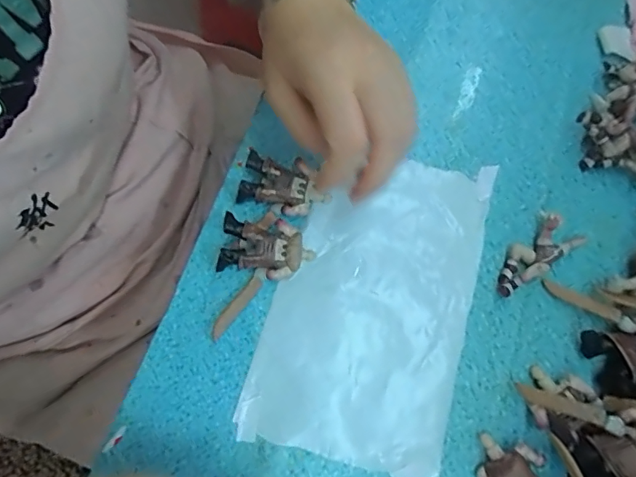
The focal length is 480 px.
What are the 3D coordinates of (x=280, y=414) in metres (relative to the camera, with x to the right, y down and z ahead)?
(-0.022, 0.103, 0.283)

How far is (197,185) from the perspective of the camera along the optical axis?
446 millimetres

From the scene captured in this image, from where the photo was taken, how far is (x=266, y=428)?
0.280 meters

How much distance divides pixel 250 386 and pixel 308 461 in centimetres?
5.4

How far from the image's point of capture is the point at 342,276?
1.026 ft

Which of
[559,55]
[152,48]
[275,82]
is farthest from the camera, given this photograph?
[152,48]

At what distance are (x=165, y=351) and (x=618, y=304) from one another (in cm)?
27.6

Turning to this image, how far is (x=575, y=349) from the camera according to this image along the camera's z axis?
0.983ft

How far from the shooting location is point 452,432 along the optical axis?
284mm

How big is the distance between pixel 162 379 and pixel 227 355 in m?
0.041

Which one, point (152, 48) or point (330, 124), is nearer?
point (330, 124)

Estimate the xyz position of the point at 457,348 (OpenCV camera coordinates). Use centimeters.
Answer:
(8.5, 6.8, 30.0)

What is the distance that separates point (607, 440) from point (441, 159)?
0.627 ft

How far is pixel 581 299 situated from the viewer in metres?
0.301

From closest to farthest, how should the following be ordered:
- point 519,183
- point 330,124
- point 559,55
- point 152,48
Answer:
1. point 330,124
2. point 519,183
3. point 559,55
4. point 152,48

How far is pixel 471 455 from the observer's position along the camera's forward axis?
0.916 ft

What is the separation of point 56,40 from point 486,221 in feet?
0.899

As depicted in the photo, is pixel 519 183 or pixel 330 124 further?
pixel 519 183

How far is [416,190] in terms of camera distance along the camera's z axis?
13.07 inches

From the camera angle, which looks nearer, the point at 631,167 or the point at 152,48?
the point at 631,167

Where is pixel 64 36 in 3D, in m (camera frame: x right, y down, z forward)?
(-0.127, -0.101, 0.234)

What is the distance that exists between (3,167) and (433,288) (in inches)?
9.98

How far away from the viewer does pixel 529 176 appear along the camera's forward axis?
33.7cm
